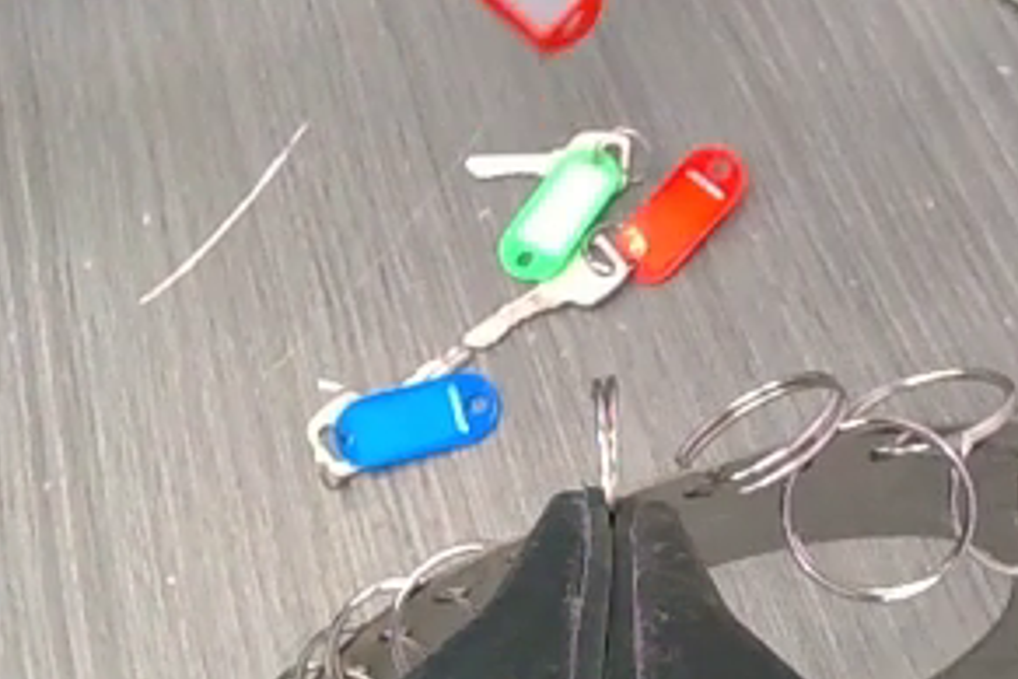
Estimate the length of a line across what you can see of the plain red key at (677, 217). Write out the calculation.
True size ≈ 4.8 cm
Opposite edges: (630, 269), (737, 153)
Apparent size = √((737 - 630)² + (269 - 153)²) = 158 px
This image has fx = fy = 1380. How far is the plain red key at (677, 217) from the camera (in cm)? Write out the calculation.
Distance from the camera = focal length × true size / apparent size = 1380 × 4.8 / 158 = 41.9 cm
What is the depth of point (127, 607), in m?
0.392
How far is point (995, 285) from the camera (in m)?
0.399
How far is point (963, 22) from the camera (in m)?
0.440
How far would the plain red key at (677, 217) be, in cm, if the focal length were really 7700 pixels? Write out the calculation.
Distance from the camera = focal length × true size / apparent size = 7700 × 4.8 / 158 = 233.9 cm
